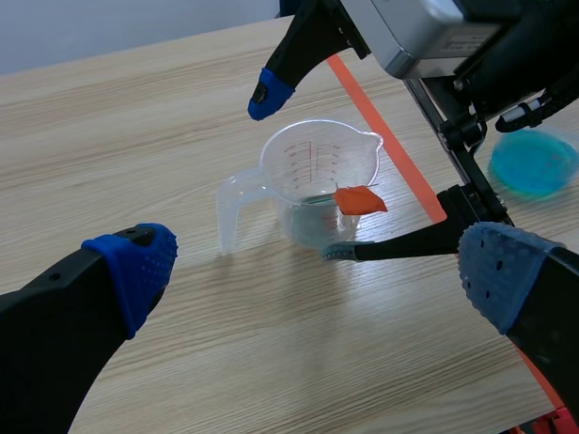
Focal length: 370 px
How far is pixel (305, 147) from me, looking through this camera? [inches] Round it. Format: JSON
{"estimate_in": 13}

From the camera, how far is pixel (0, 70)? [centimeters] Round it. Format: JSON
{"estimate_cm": 66}

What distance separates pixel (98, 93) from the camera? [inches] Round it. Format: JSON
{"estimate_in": 20}

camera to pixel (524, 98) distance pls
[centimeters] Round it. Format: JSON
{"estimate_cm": 18}

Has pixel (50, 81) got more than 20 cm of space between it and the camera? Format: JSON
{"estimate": true}

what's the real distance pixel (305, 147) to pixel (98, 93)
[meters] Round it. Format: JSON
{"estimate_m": 0.33}

